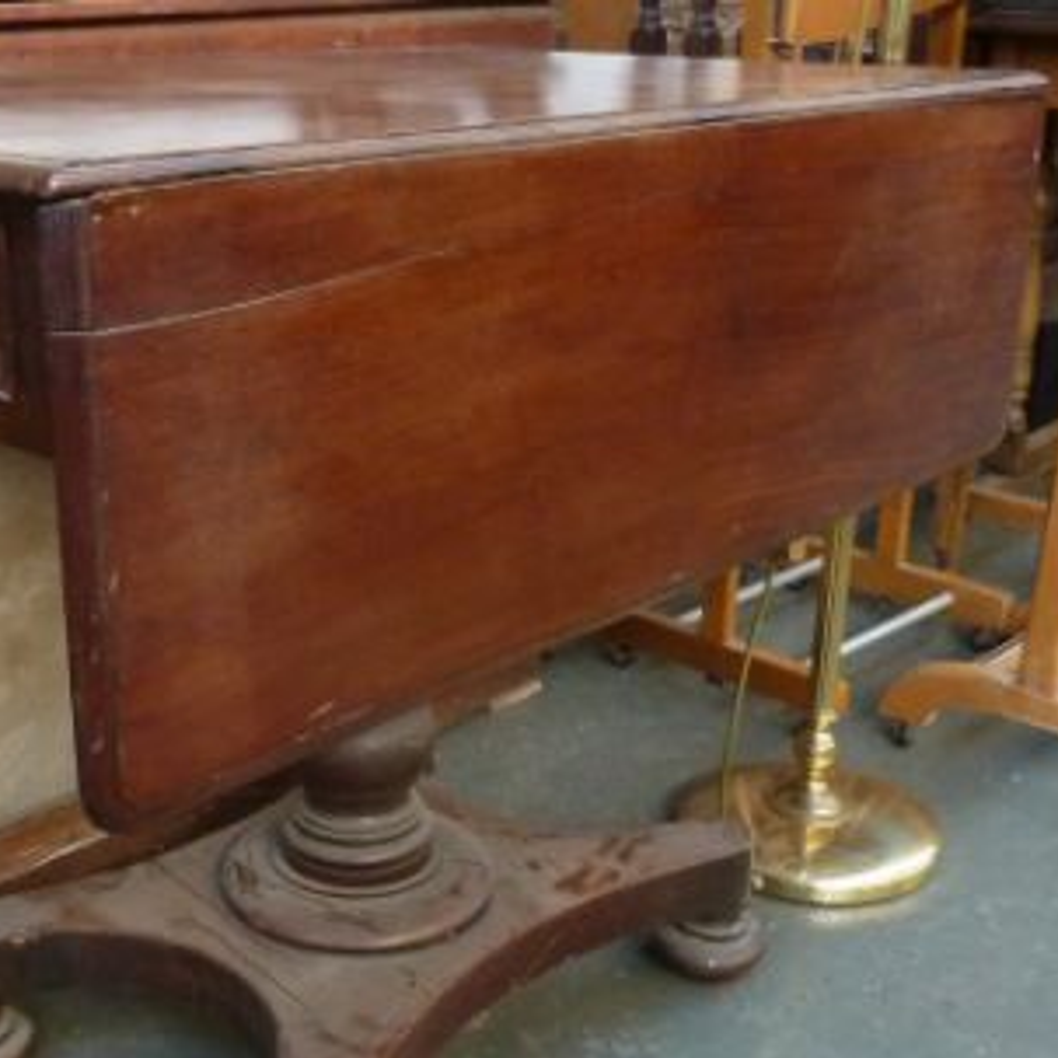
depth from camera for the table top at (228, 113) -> About 6.1 ft.
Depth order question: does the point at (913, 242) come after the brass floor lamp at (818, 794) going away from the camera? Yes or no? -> No
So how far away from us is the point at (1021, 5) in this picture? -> I'd estimate 10.7 ft.
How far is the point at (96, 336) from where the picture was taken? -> Estimated at 5.4 ft.
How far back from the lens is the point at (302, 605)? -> About 5.8 ft from the camera.
